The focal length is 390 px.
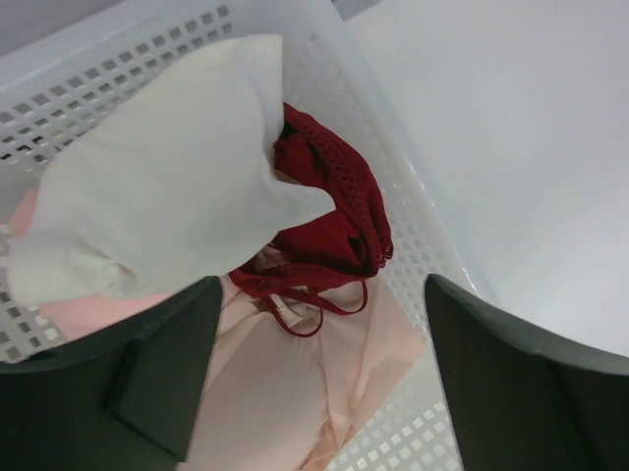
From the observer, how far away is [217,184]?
0.182 meters

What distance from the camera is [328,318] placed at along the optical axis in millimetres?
303

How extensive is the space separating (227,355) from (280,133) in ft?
0.522

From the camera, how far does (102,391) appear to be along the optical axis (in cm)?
7.1

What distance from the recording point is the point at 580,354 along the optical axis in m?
0.072

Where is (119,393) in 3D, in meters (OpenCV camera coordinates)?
(-0.040, 0.032, 0.077)

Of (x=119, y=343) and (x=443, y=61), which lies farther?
(x=443, y=61)

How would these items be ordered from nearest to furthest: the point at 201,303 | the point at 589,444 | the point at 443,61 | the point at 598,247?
the point at 589,444 < the point at 201,303 < the point at 443,61 < the point at 598,247

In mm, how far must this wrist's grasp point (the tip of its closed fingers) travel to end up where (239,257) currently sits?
51

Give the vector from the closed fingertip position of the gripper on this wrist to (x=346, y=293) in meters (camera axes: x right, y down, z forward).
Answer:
(0.021, 0.027, 0.157)

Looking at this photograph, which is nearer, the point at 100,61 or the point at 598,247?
the point at 100,61

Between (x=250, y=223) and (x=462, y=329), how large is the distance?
10.3cm

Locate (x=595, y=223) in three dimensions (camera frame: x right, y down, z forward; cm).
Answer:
(26.6, -1.3, 36.6)

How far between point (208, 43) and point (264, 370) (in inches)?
8.86

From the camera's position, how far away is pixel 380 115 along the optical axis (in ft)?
0.730

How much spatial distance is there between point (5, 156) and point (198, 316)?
19.9 cm

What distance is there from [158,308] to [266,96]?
0.459ft

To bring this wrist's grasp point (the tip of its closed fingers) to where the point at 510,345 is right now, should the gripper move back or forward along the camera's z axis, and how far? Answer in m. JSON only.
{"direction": "back", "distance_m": 0.069}

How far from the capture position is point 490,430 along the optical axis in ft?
0.299

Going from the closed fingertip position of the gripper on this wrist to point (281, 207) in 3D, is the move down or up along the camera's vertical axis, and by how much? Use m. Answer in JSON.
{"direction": "up", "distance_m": 0.032}

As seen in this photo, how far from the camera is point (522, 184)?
353mm

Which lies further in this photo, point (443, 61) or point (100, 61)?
point (443, 61)

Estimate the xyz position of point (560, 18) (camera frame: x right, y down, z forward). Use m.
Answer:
(0.229, -0.207, 0.360)

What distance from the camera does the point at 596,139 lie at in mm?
366

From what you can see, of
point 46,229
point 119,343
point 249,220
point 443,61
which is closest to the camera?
point 119,343

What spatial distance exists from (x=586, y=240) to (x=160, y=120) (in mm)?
383

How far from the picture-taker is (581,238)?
0.364 meters
